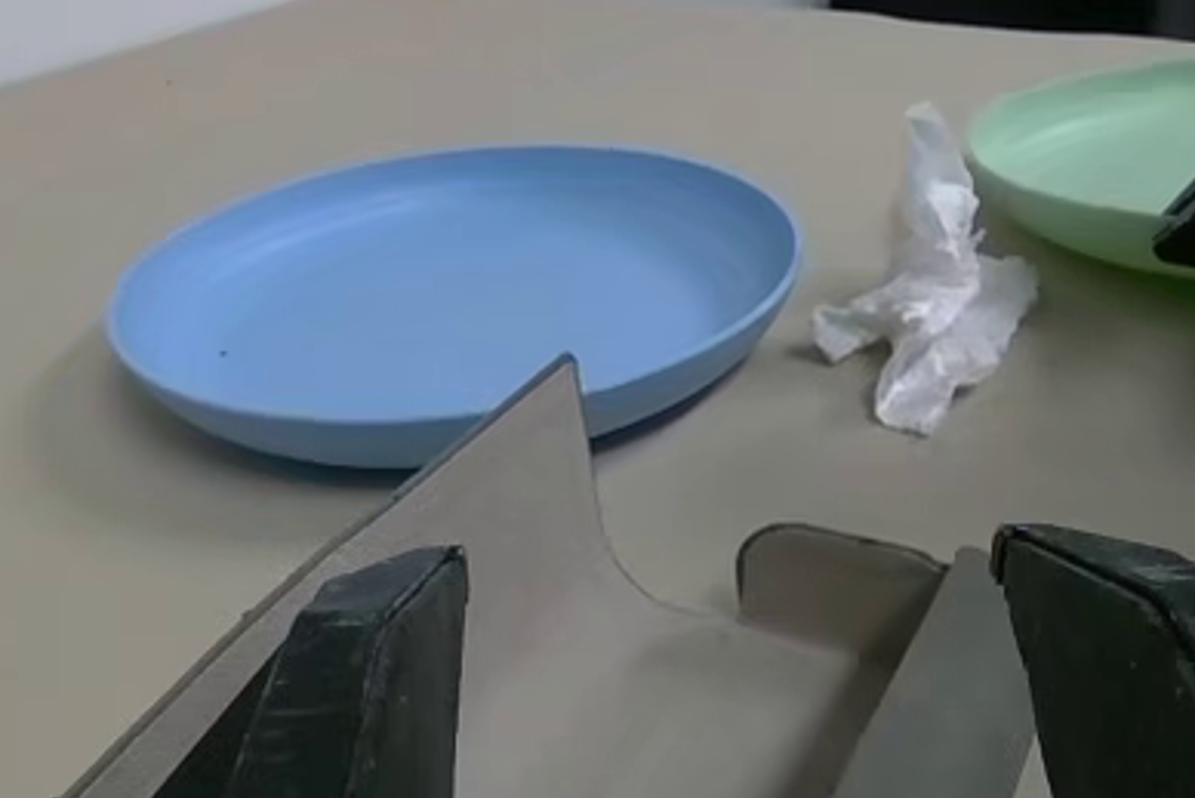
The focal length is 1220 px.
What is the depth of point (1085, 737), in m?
0.088
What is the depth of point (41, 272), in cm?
41.0
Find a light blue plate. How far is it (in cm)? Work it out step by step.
Location: (346, 315)
Edge pixels: (126, 361), (799, 244)
Size in pixels = √((799 - 126)² + (361 - 244)²) = 683 px
True size ≈ 18.1 cm
Distance = focal length · true size / size in pixels = 1220 · 18.1 / 683 = 32.3 cm
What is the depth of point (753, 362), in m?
0.322
